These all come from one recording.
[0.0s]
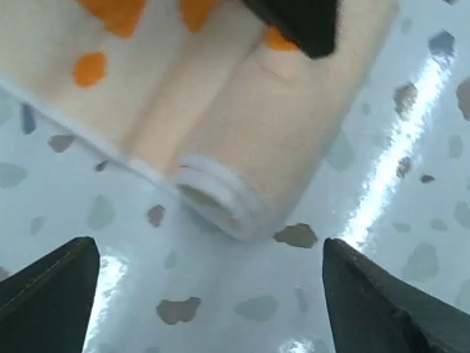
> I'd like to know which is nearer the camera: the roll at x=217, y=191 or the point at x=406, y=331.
That would be the point at x=406, y=331.
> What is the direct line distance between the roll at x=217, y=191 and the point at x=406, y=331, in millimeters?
approx 108 millimetres
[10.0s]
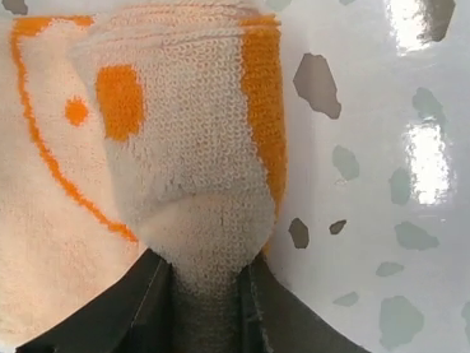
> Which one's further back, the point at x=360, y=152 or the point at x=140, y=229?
My answer is the point at x=360, y=152.
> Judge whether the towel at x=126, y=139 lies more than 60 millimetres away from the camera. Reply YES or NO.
YES.
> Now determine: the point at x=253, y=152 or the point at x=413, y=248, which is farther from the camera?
The point at x=413, y=248 is further away.
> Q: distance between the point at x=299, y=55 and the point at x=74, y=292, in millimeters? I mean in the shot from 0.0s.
Estimated: 128 millimetres.
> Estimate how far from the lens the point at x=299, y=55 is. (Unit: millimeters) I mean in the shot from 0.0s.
About 202 millimetres.
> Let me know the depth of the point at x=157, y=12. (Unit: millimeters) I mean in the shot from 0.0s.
Approximately 235 millimetres.
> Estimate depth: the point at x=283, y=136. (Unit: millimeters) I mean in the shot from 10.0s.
The depth is 131 millimetres.
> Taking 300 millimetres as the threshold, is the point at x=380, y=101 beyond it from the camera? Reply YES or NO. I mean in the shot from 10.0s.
NO.
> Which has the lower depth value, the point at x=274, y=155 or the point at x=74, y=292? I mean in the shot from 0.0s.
The point at x=74, y=292, it seems.
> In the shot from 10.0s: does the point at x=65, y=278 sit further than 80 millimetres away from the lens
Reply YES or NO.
YES.
